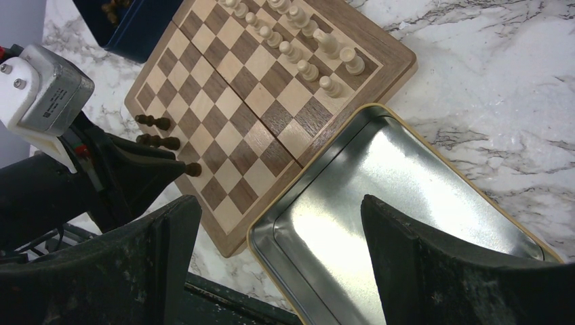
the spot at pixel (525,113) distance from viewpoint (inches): 9.2
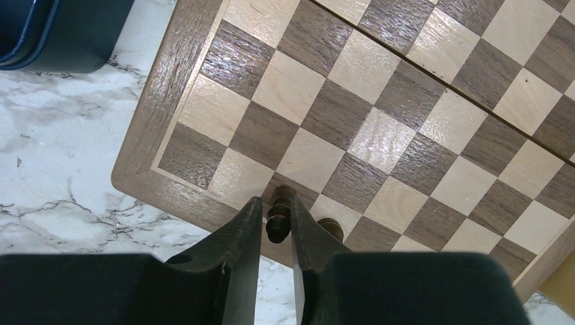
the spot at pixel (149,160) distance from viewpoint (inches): 6.6
